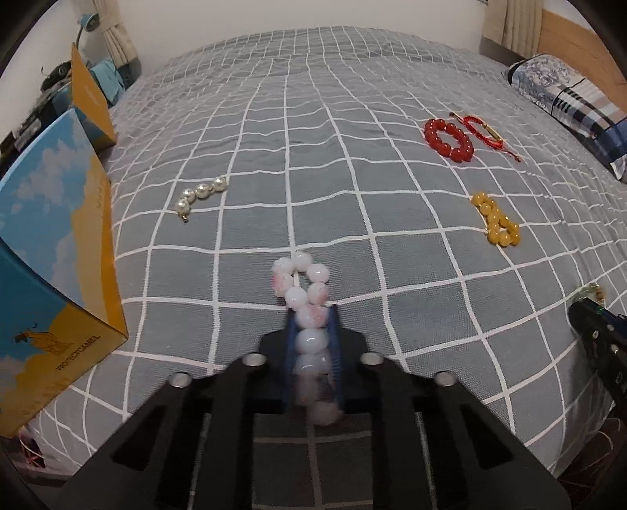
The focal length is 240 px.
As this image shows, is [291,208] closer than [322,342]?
No

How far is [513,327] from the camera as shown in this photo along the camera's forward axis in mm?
98

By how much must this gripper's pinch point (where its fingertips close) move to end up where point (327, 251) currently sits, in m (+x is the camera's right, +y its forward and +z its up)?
(0.009, 0.009, 0.039)

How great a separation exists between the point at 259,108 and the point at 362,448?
0.345 m

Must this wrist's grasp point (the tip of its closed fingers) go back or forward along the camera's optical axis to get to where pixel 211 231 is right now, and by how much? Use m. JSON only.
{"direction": "forward", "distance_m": 0.021}

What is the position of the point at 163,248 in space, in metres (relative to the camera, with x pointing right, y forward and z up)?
(-0.101, 0.141, 0.006)

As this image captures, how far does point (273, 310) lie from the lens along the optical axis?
0.120 m

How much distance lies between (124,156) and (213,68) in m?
0.584

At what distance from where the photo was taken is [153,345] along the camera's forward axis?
105mm

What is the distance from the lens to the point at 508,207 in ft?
0.505

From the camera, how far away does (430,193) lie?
0.160 metres

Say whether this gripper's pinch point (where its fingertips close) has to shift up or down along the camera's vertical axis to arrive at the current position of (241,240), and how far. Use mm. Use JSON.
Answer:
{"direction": "up", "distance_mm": 46}

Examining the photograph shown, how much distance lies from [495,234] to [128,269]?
26.1 cm

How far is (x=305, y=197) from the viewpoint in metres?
0.164

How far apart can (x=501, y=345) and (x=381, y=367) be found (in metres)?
0.083

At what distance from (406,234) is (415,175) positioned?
63 mm

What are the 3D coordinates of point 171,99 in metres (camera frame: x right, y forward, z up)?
(-0.348, 0.425, 0.393)

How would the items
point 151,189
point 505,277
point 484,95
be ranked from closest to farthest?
point 505,277, point 151,189, point 484,95

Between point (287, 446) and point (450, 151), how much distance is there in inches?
10.15

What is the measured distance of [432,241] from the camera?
13.7 cm

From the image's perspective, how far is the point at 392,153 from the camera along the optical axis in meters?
0.187

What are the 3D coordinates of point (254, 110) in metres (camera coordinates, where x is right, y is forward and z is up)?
(-0.074, 0.260, 0.188)

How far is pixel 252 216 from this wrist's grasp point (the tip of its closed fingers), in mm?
79

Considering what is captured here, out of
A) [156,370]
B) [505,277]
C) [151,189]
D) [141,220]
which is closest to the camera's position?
[156,370]

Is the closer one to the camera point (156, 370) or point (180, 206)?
point (156, 370)

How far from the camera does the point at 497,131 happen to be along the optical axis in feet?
0.769

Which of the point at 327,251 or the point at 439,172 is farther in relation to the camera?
the point at 439,172
